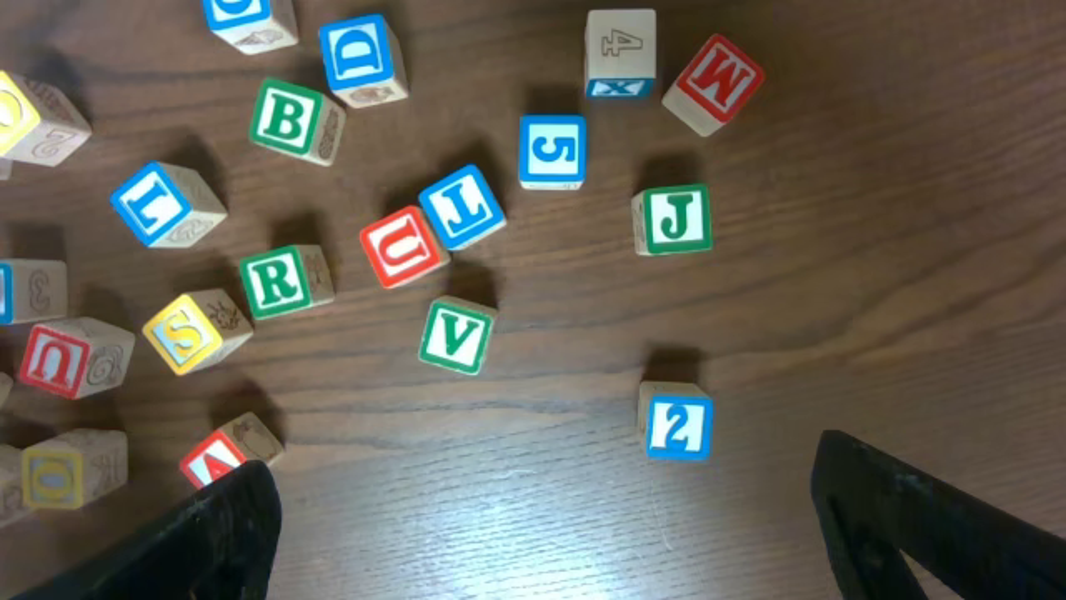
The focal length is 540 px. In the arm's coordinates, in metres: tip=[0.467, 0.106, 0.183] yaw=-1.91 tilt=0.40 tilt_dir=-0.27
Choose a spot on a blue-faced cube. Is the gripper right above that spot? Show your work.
Blue-faced cube: pixel (360, 47)
Where the gripper would land: (540, 354)
Error right in the picture ≈ -0.082 m
Error up in the picture ≈ 0.145 m
Picture right, in the arm's axes = (cos(yaw), sin(yaw)) = (cos(-1.91), sin(-1.91)) = (-0.333, -0.943)
Picture up, in the arm's axes = (-sin(yaw), cos(yaw)) = (0.943, -0.333)
Move = error right × picture right + error up × picture up = -0.082 × (-0.333, -0.943) + 0.145 × (0.943, -0.333) = (0.164, 0.029) m
New position = tip + move = (0.467, 0.106) + (0.164, 0.029) = (0.631, 0.135) m
Distance to move = √(0.164² + 0.029²) = 0.167 m
Lined up (within 0.02 m)? 0.167 ≥ 0.02, so no
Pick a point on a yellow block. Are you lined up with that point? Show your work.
Yellow block: pixel (184, 335)
Where the gripper would land: (540, 354)
Error right in the picture ≈ -0.171 m
Error up in the picture ≈ 0.012 m
Picture right, in the arm's axes = (cos(yaw), sin(yaw)) = (cos(-1.91), sin(-1.91)) = (-0.333, -0.943)
Picture up, in the arm's axes = (-sin(yaw), cos(yaw)) = (0.943, -0.333)
Move = error right × picture right + error up × picture up = -0.171 × (-0.333, -0.943) + 0.012 × (0.943, -0.333) = (0.068, 0.157) m
New position = tip + move = (0.467, 0.106) + (0.068, 0.157) = (0.535, 0.263) m
Distance to move = √(0.068² + 0.157²) = 0.171 m
Lined up (within 0.02 m)? 0.171 ≥ 0.02, so no
